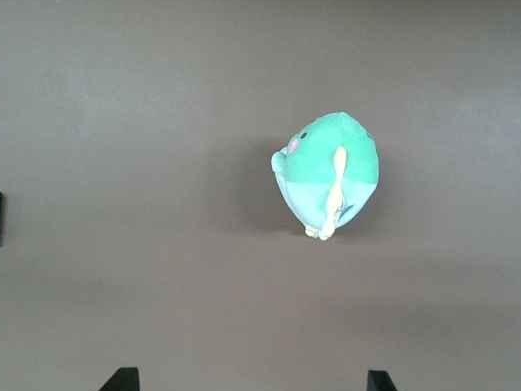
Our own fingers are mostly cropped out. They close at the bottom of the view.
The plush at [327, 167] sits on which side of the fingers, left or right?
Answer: right
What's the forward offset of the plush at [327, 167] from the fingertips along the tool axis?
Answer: ~24.0cm
